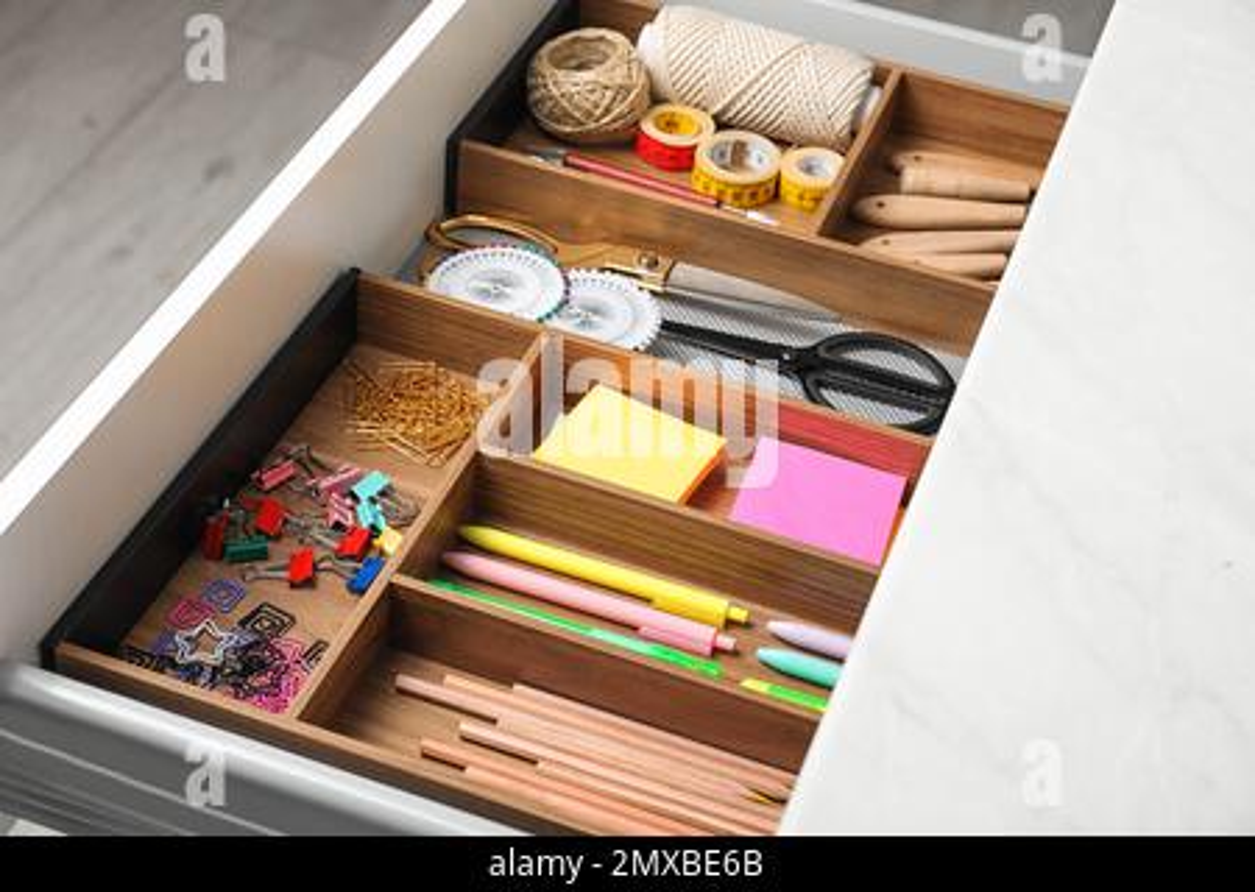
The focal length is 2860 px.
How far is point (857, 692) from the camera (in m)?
1.027
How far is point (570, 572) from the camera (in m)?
1.318
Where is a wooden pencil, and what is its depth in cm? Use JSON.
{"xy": [623, 781], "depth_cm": 121.0}
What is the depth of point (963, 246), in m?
1.509
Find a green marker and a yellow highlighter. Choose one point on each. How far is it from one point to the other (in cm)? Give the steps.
Green marker: at (589, 631), depth ≈ 128.7 cm
Yellow highlighter: at (612, 575), depth ≈ 131.2 cm
Gap across the image ≈ 2.6 cm
Depth gap = 131.2 - 128.7 = 2.5 cm
Distance = √(gap across the image² + depth gap²) = √(2.6² + 2.5²) = 3.6 cm
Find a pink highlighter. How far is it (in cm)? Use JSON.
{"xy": [592, 603], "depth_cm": 130.1}
